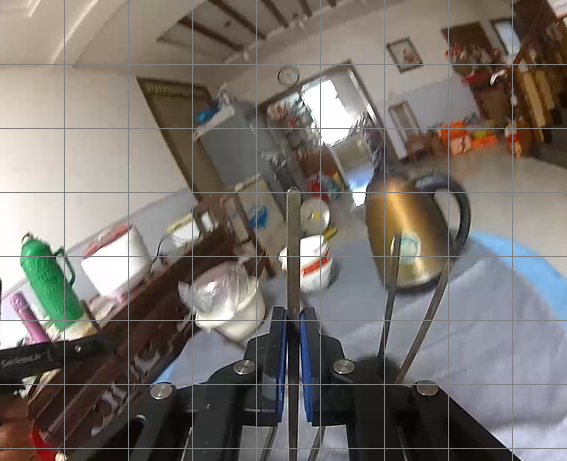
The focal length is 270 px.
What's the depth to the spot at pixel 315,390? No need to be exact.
7 centimeters

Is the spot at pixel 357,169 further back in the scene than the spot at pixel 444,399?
yes

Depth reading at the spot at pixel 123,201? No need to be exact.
181 centimeters

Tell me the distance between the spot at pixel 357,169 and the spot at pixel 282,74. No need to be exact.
220 centimeters

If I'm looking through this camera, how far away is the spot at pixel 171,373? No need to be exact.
56 centimeters

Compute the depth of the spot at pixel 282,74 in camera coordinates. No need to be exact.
412 centimeters

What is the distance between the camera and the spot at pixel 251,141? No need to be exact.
289 centimeters

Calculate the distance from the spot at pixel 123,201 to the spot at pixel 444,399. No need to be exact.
219 centimeters

